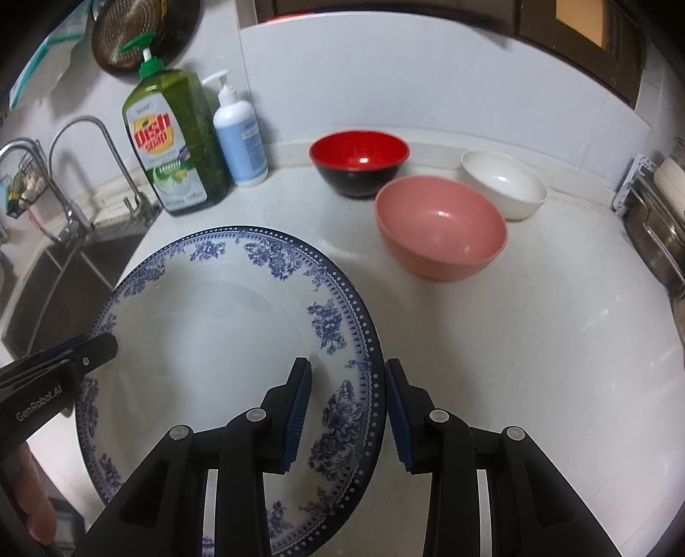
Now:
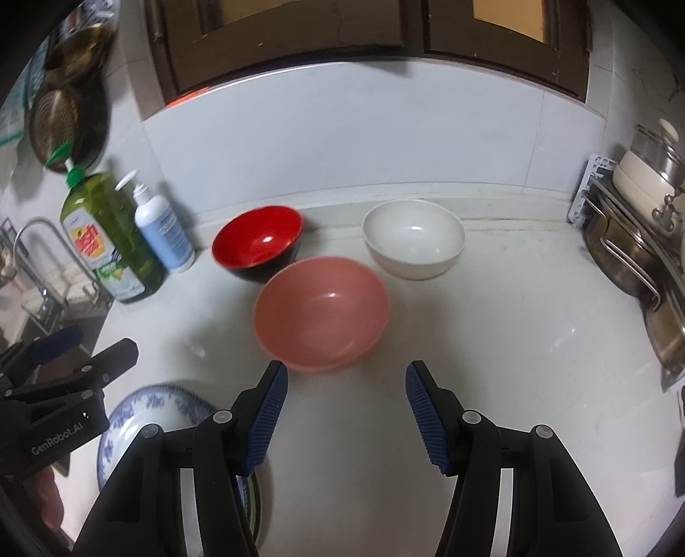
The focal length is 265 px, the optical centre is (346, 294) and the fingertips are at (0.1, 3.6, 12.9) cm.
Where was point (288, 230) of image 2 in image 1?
[389, 154]
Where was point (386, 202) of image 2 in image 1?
[473, 150]
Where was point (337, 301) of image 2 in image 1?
[447, 221]
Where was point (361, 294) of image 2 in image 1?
[476, 219]
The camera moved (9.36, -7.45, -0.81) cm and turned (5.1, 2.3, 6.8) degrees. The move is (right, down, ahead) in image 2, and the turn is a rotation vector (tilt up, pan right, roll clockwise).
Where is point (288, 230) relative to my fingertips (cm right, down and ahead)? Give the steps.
In image 1: (389, 154)
Lens distortion: large, but it has little effect on this depth
Corrected for the turn = (389, 154) rotated by (-5.1, -2.3, -6.8) degrees = (362, 180)
Parallax in x = 362 - 288 = 74 px
Pixels from centre = 362 - 346 = 16 px
Depth = (focal length * move right - pixels from centre * move ahead) / parallax = (265 * 9.36 - 16 * (-0.81)) / 74 = (2480.4 - (-12.96)) / 74 = 2493.36 / 74 = 33.7 cm
Right of the camera: about -7.6 cm
Down from the camera: about -8.5 cm
From the fingertips = (right, down, depth) - fingertips = (-7.6, -8.5, 33.7) - (0.1, 3.6, 12.9) = (-7.7, -12.1, 20.8) cm
Between the fingers? no
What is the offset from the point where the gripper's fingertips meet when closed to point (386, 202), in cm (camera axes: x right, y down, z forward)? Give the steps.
In image 1: (473, 150)
Lens distortion: too large to triangulate
Depth: about 33.7 cm
Right of the camera: about 5.4 cm
Down from the camera: about -12.3 cm
From the fingertips = (right, down, depth) - fingertips = (5.4, -12.3, 33.7) - (0.1, 3.6, 12.9) = (5.3, -15.9, 20.8) cm
Between the fingers? no
